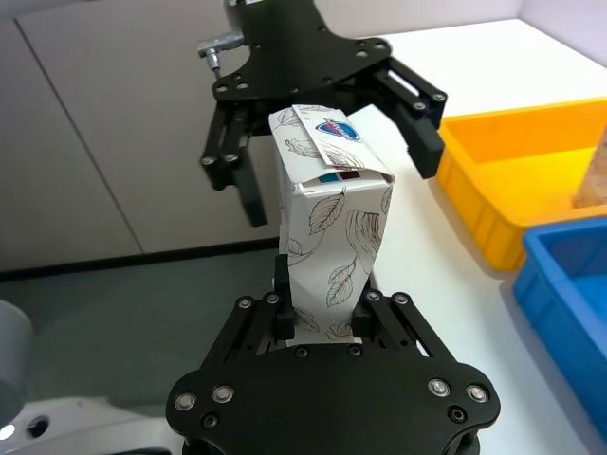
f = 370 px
When the point at (63, 217) and the point at (164, 43) are compared by camera distance, the farther is the point at (63, 217).
From the lens, the point at (477, 264) is about 37.1 centimeters away.
Relative to the camera, the point at (229, 424) sits at a depth of 10.4 centimeters.
The point at (210, 222) has a depth from the camera of 115.8 centimeters.
